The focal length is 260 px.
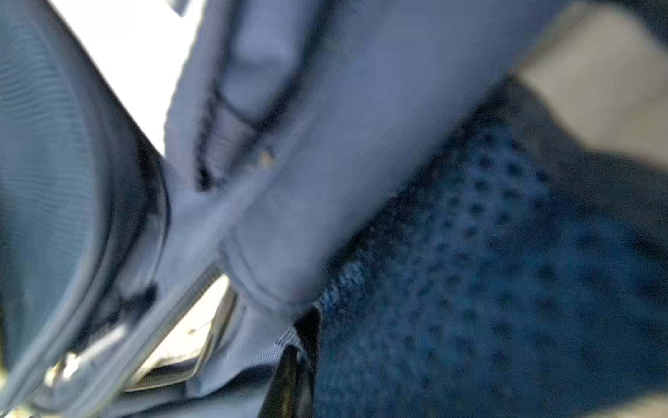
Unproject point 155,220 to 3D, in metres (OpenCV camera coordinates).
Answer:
(-0.053, 0.003, 0.072)

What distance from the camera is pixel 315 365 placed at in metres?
0.076

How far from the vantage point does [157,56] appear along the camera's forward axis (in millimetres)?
60

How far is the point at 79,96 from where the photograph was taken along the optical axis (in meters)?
0.064

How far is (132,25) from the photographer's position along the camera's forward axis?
0.060m

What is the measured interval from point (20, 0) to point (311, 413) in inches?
4.94

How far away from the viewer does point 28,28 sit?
63 mm

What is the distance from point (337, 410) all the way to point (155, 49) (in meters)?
0.093

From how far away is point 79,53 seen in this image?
6.5 centimetres

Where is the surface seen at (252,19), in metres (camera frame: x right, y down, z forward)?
(-0.016, -0.034, 0.048)

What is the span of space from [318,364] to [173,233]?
0.055 metres

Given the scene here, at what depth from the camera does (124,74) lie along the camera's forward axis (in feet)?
0.208

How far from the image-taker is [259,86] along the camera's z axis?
0.051 meters

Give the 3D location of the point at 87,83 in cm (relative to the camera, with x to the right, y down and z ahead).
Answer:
(-6.7, -3.2, 6.5)

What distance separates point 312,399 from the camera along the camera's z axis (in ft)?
0.217

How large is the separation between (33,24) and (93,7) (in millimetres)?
19
